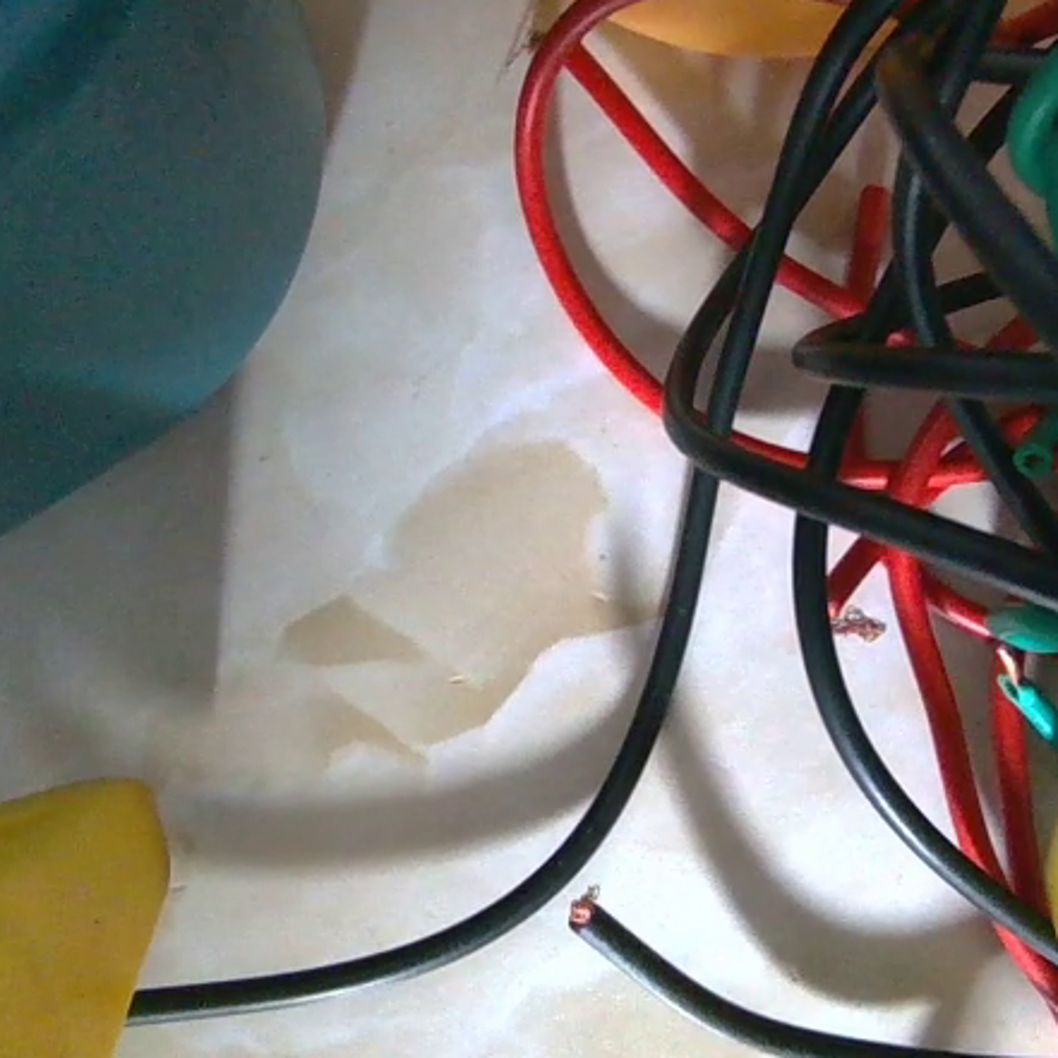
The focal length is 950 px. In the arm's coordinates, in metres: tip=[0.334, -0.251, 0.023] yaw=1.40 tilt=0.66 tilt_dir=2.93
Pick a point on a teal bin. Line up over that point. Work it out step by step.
Teal bin: at (87, 111)
Spot straight below the gripper: (601, 823)
Error right in the image ≈ -0.031 m
Error up in the image ≈ 0.045 m
Image right, in the arm's axes = (cos(yaw), sin(yaw)) = (cos(1.40), sin(1.40)) = (0.170, 0.985)
Image up, in the arm's axes = (-sin(yaw), cos(yaw)) = (-0.985, 0.170)
Move = error right * image right + error up * image up = -0.031 * (0.170, 0.985) + 0.045 * (-0.985, 0.170) = (-0.050, -0.023) m
Goal = tip + move = (0.334, -0.251) + (-0.050, -0.023) = (0.284, -0.274) m
Length of the move = sqrt((-0.050)^2 + (-0.023)^2) = 0.055 m
Lined up before moving (within 0.02 m)? 0.055 >= 0.02, so no
